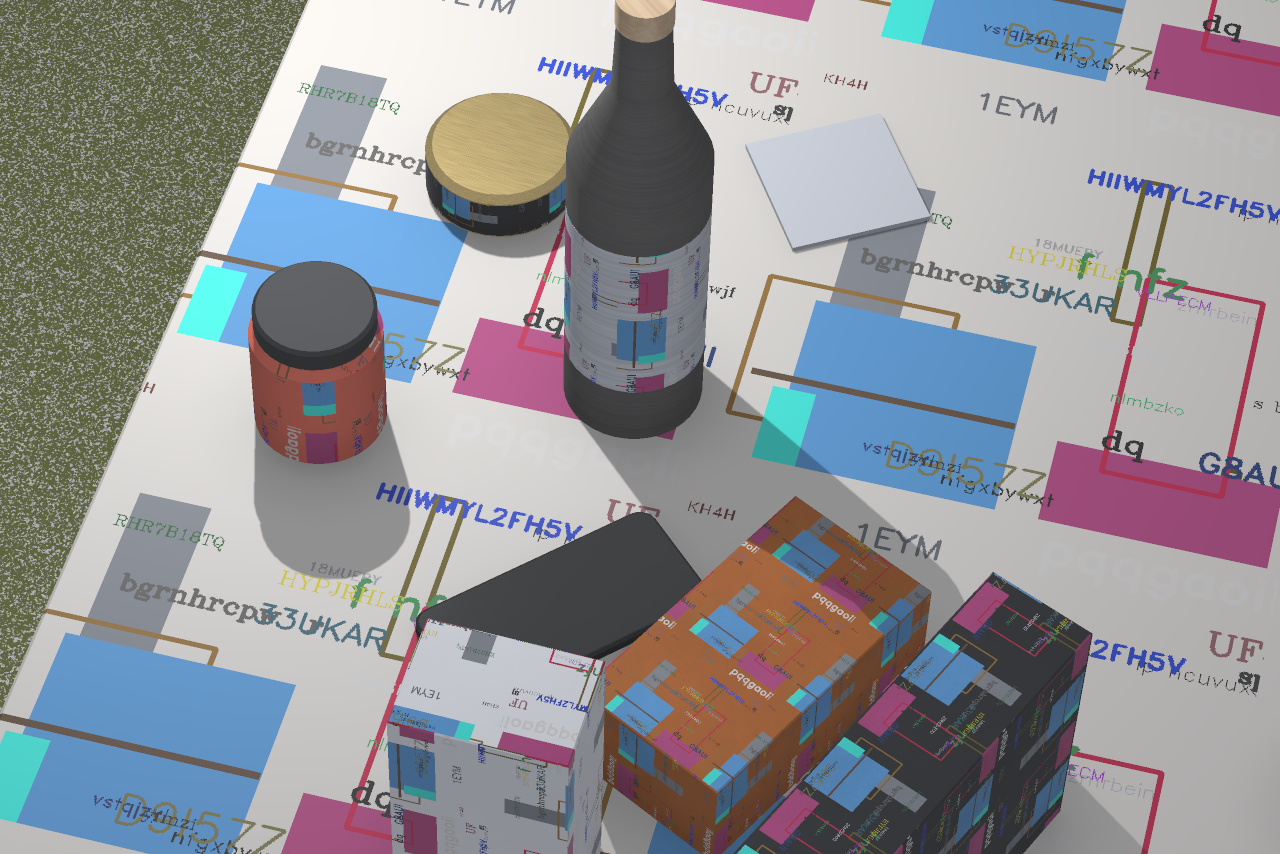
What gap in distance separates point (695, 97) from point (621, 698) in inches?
18.61

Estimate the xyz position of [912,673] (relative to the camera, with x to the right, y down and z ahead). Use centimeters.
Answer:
(12.9, 11.6, 196.0)

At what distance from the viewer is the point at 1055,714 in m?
1.997

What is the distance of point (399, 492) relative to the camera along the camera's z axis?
221.6cm

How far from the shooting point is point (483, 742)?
1.923 metres

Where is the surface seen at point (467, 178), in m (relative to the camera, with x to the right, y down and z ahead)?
(-0.096, -0.138, 2.310)

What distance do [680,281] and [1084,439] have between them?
0.834ft

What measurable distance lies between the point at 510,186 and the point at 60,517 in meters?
0.950

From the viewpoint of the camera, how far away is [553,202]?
91.36 inches

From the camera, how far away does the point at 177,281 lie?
10.852 ft

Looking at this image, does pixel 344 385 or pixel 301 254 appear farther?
pixel 301 254

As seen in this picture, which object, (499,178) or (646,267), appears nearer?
(646,267)

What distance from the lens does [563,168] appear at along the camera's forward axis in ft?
7.603

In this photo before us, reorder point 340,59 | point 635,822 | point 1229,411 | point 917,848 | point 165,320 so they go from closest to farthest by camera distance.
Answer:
point 917,848 → point 635,822 → point 1229,411 → point 340,59 → point 165,320

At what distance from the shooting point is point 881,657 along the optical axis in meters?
2.101

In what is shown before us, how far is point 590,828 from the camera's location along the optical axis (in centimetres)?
203.0

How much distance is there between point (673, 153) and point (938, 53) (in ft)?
1.254
